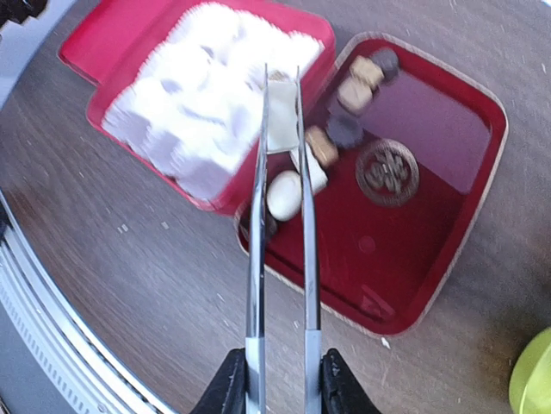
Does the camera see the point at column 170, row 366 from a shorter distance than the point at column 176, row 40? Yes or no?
Yes

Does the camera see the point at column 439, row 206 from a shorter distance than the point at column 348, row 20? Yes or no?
Yes

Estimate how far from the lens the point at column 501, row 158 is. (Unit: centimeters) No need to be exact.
22 cm

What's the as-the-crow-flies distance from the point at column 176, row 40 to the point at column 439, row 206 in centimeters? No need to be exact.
32 cm

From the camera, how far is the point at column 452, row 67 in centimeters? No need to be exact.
24 cm

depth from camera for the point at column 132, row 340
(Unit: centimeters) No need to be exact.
25 cm

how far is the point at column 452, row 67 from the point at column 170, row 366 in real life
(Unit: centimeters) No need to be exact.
41 cm

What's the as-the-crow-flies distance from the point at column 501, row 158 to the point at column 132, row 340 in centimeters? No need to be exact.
40 cm

